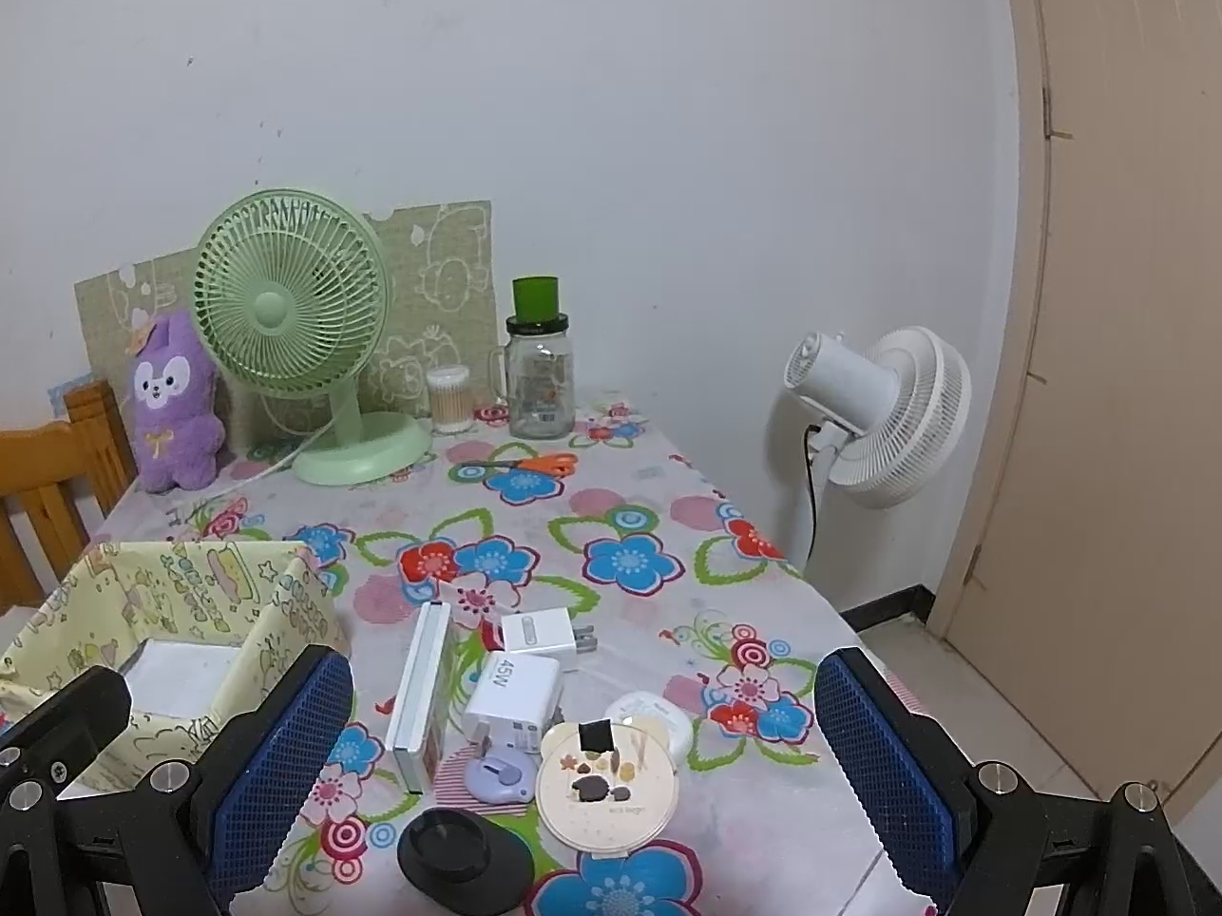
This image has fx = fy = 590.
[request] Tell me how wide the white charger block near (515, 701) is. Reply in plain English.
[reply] Edge to edge, the white charger block near (515, 701) spans 4.8 cm.
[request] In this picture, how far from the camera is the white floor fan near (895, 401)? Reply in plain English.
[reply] The white floor fan near (895, 401) has a depth from the camera of 75.0 cm.
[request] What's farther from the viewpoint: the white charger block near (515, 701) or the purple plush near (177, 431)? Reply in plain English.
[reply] Seen from the camera, of the white charger block near (515, 701) and the purple plush near (177, 431) the further one is the purple plush.
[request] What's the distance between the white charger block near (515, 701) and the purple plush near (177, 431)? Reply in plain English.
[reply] In the real scene, the white charger block near (515, 701) and the purple plush near (177, 431) are separated by 55.9 cm, point to point.
